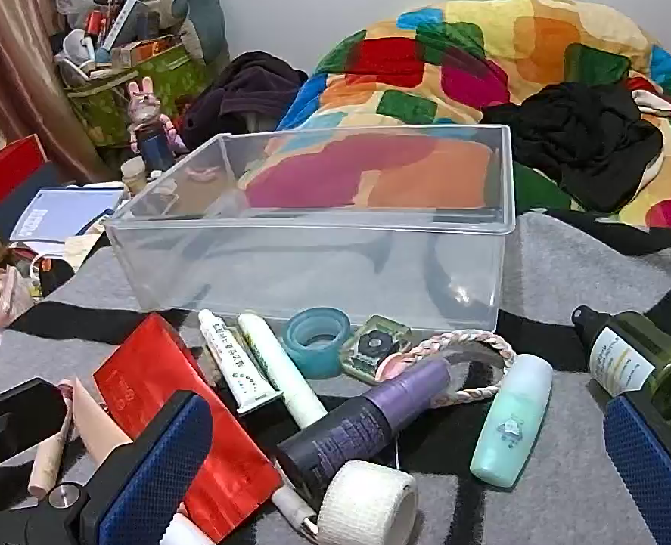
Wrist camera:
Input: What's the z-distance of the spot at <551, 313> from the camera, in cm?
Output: 25.8 cm
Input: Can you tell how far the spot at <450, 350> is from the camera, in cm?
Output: 24.9 cm
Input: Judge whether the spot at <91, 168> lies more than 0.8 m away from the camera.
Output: yes
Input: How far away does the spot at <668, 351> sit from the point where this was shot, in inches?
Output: 6.3 in
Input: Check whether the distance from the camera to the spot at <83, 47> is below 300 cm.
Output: yes
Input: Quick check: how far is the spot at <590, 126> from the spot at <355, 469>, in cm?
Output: 68.6 cm
